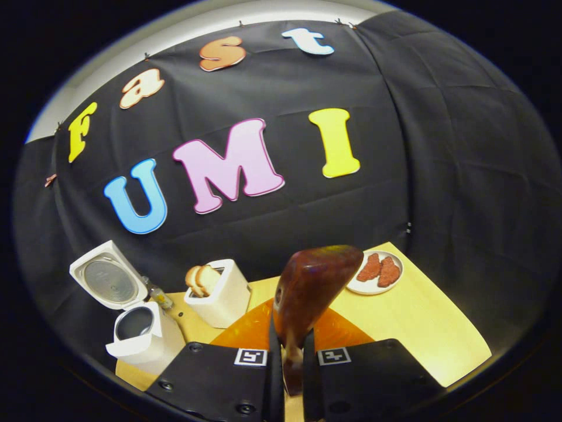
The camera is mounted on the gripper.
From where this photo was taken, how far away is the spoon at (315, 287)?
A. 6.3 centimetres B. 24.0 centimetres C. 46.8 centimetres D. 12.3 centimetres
A.
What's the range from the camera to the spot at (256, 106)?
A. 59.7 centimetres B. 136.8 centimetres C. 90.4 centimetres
A.
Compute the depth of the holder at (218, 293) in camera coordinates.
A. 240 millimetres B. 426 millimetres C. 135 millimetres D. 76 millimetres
B.
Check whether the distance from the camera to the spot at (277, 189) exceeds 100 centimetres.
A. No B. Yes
A.
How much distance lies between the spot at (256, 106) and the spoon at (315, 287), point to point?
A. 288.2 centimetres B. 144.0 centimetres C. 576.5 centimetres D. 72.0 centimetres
D.
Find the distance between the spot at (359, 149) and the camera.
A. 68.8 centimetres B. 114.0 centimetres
A.
